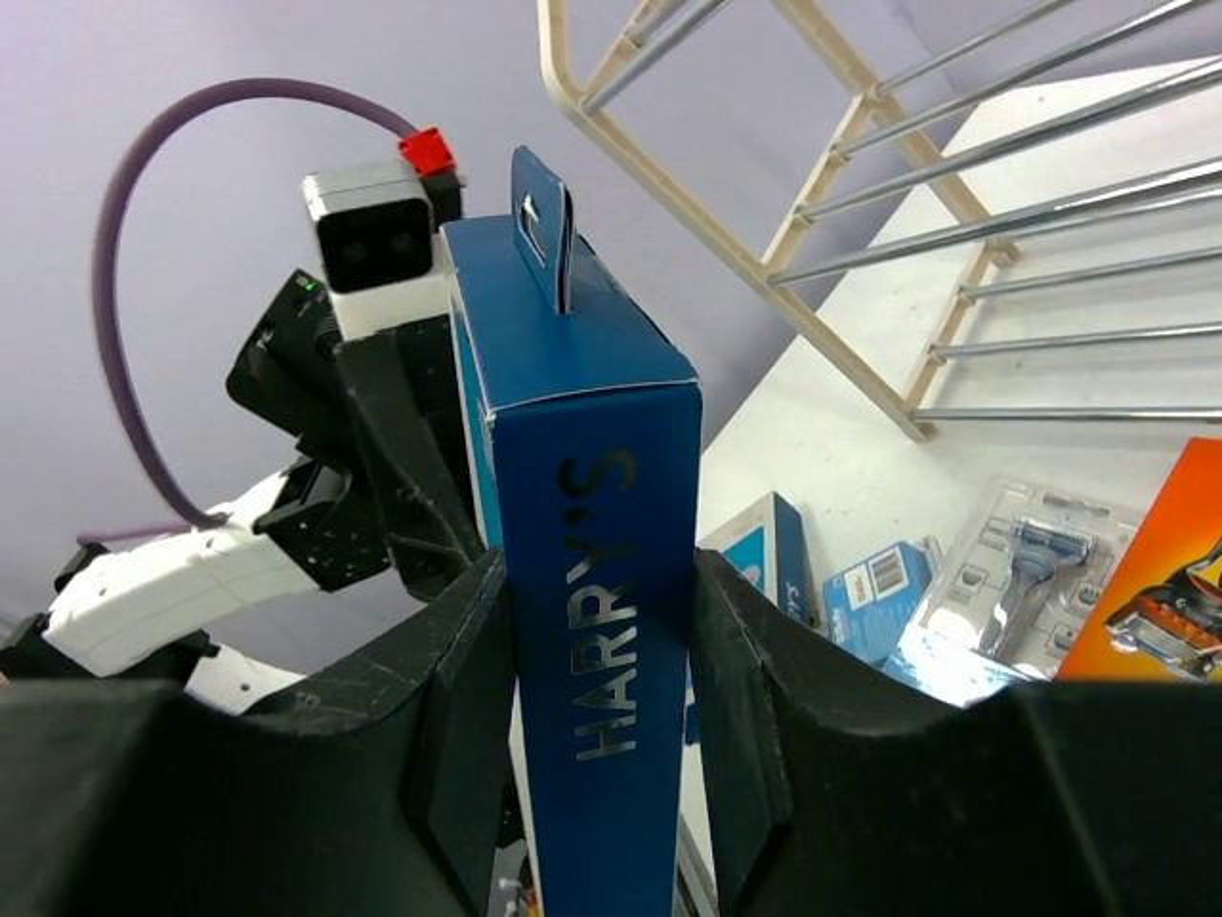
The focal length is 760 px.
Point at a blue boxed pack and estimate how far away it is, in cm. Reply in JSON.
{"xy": [579, 396], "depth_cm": 11.2}
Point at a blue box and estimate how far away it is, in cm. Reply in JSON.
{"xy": [871, 600], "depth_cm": 50.4}
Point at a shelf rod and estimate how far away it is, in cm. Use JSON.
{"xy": [1104, 39], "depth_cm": 36.3}
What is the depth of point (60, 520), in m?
0.69
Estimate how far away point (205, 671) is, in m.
0.52
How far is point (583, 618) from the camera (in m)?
0.13
